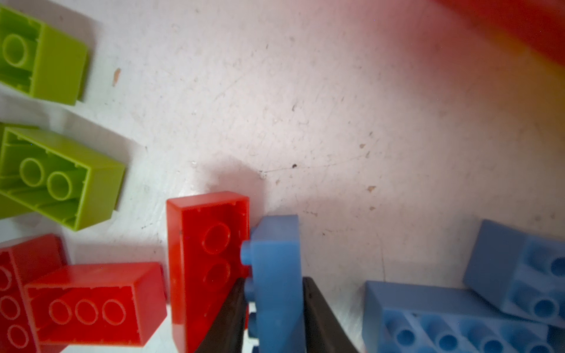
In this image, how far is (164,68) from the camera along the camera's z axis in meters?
0.10

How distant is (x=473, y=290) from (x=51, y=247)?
0.23 m

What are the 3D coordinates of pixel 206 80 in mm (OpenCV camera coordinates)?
(-34, -46, 103)

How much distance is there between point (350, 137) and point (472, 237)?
2.94 inches

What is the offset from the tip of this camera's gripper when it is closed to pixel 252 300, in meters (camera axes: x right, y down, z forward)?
(-0.007, -0.003, -0.015)

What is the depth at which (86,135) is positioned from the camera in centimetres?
11.5

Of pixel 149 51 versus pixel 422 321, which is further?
pixel 149 51

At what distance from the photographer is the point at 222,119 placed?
10.4 cm

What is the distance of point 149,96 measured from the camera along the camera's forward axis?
0.352 ft

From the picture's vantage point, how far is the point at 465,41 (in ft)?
0.29

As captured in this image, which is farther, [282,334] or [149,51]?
[149,51]

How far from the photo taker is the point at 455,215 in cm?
9.6

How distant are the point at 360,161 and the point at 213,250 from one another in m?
0.08

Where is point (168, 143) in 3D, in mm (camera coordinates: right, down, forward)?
(-57, -16, 109)

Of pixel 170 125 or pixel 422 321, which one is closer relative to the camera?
pixel 422 321

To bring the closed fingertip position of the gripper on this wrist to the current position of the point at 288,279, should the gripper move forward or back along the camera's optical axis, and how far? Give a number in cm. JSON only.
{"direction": "back", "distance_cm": 1.9}

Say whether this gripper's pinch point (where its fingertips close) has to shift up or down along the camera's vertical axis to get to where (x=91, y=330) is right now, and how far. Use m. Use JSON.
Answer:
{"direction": "down", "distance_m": 0.025}

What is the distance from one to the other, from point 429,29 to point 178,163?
136 millimetres

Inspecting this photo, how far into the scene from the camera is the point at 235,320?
0.223 ft

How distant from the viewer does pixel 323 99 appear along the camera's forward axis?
0.10m

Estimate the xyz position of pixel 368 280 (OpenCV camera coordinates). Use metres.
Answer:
(0.051, 0.052, 0.104)

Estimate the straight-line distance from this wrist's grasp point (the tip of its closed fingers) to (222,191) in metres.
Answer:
0.05

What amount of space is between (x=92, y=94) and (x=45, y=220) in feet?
0.27

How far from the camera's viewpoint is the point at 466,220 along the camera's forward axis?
0.10 meters

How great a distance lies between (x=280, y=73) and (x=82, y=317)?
6.11 inches
